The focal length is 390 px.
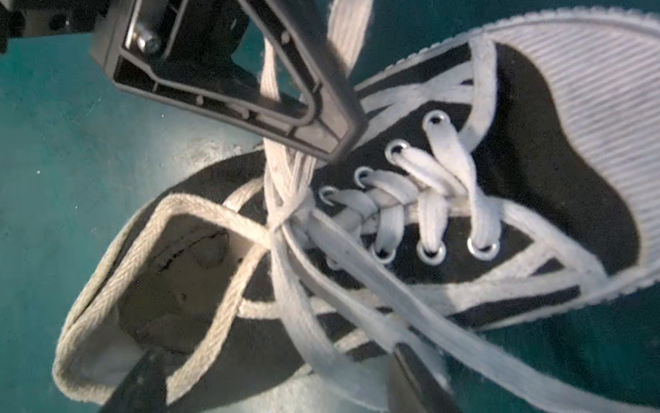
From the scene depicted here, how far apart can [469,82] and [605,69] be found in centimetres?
3.6

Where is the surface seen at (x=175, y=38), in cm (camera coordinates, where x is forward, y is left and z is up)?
(10.3, 4.4, 4.5)

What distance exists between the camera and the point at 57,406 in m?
0.245

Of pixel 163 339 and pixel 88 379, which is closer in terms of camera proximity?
pixel 88 379

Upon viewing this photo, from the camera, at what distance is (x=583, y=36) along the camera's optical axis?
130 mm

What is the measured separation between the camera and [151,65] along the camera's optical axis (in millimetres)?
102

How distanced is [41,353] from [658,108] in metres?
0.332

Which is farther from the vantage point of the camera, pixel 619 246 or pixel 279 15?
pixel 619 246

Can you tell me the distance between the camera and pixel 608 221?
128 millimetres

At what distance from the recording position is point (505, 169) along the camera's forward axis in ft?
0.453

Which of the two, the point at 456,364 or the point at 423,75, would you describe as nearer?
the point at 423,75

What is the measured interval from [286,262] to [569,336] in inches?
4.38

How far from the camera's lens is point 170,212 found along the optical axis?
5.28 inches

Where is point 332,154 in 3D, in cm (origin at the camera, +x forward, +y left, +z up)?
(10.5, 0.0, 1.3)

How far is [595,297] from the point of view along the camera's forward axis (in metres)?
0.134

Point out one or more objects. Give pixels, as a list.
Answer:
- cream flat laces [349,239]

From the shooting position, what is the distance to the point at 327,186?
13.7 centimetres

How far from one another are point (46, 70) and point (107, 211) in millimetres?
127
